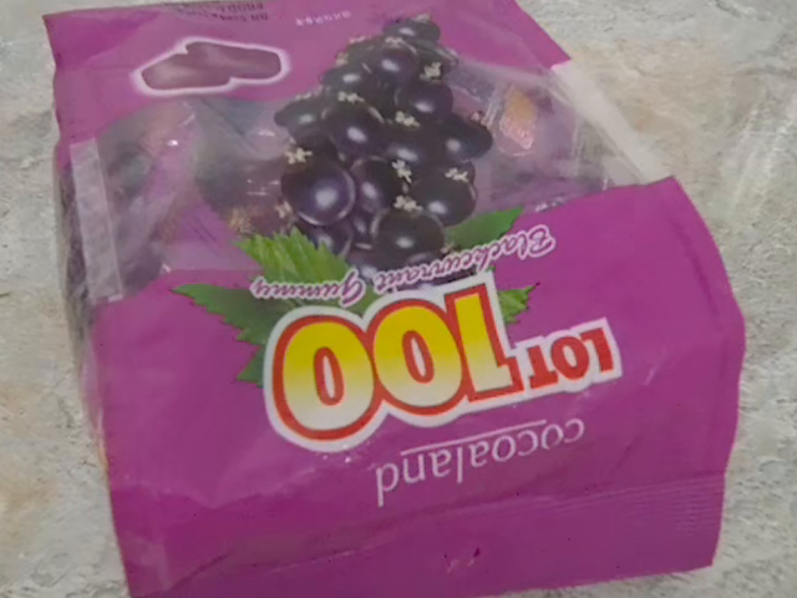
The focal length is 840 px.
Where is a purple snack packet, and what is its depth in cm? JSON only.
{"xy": [409, 325], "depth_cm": 17.1}
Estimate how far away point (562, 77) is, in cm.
22.6
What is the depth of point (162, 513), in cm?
14.3
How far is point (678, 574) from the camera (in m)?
0.20
